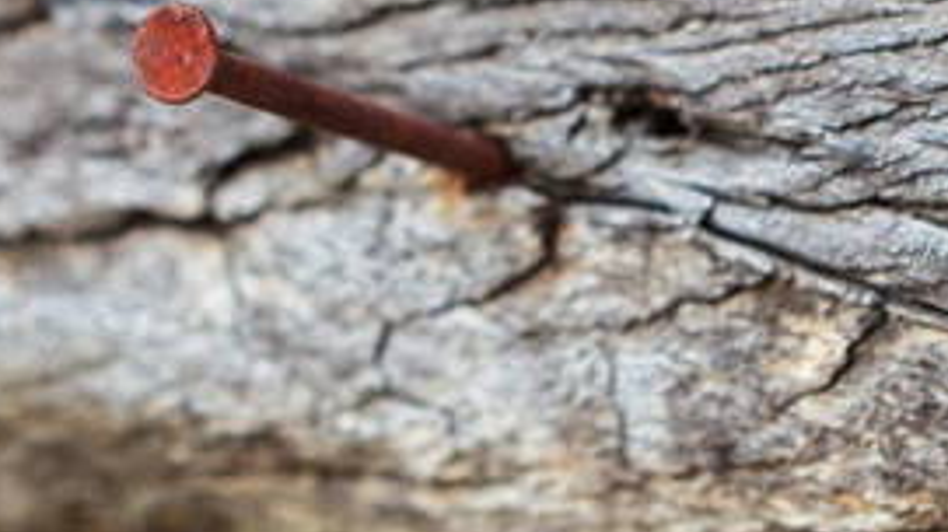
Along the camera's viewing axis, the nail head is 10 inches out.
